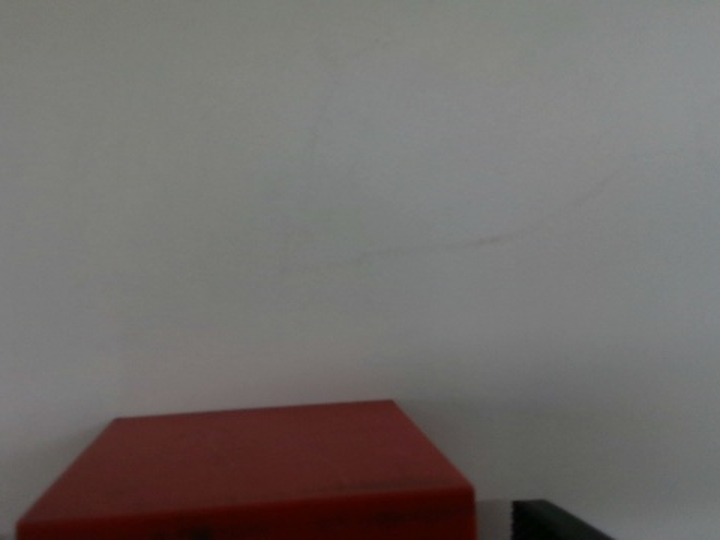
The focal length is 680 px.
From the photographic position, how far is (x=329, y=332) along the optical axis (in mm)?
123

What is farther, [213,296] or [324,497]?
[213,296]

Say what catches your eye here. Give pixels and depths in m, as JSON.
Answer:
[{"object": "red cube", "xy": [246, 461], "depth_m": 0.104}]

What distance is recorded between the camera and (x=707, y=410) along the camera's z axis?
0.129 meters

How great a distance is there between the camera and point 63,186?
4.61 inches

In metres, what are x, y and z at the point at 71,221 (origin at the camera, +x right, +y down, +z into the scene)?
(-0.051, -0.009, 0.118)

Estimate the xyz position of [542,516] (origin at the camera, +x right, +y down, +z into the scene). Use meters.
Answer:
(0.029, 0.040, 0.112)

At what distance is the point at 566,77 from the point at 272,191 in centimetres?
5.5

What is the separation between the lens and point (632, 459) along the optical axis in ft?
0.426

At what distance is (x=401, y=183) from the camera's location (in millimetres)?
119

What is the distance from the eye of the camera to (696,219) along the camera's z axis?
12.4 centimetres

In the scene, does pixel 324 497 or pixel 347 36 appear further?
pixel 347 36

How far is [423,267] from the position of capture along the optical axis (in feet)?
0.397

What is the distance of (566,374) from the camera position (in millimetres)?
126

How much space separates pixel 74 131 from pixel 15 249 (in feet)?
0.077

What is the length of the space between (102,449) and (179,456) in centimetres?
1.6

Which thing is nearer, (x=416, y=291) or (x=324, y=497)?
(x=324, y=497)

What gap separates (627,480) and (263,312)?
0.214ft
